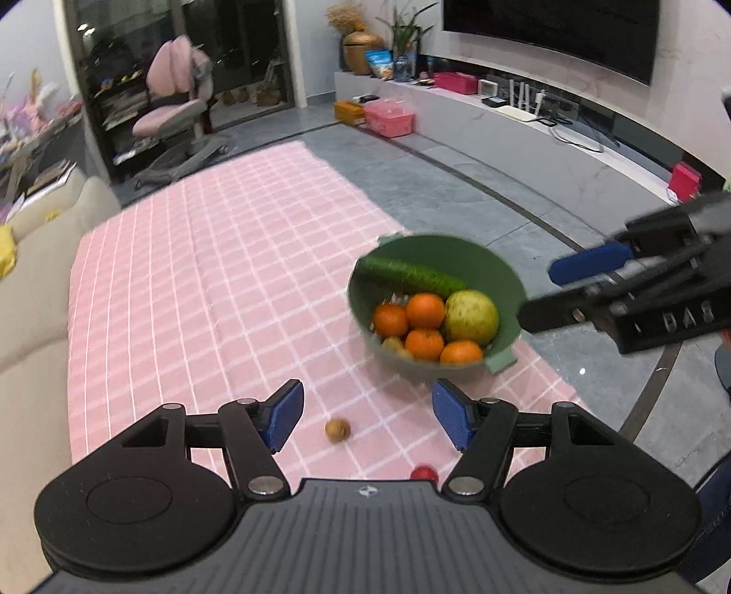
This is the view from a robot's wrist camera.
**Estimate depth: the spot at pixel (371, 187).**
58.1 in.

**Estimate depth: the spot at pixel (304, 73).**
92.5 in.

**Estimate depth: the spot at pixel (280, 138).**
80.1 in.

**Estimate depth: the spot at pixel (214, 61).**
104.0 in.

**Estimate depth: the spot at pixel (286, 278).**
19.6 in.

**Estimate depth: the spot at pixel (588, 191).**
46.9 in.

